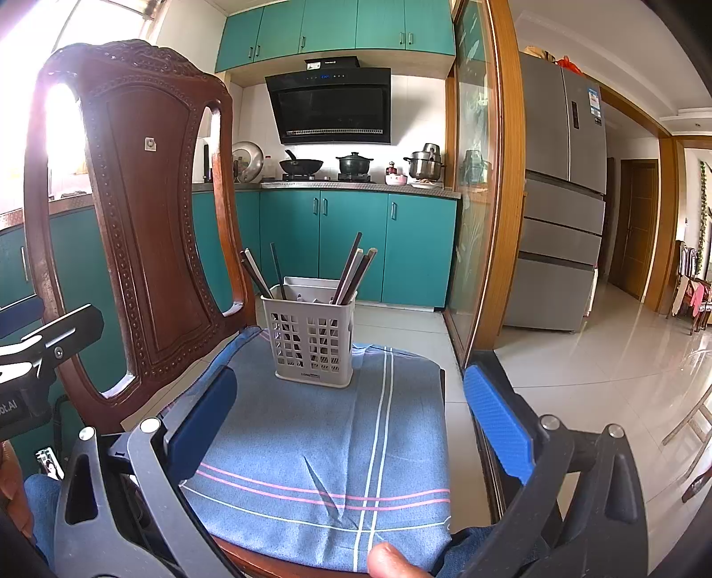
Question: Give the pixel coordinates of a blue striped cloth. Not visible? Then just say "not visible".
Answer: 329,445

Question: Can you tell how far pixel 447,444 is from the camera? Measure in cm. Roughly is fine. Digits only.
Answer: 31

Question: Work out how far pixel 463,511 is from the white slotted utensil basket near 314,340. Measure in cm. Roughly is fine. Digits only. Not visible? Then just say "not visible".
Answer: 66

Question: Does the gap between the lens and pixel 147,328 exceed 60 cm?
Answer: no

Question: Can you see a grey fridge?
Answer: yes

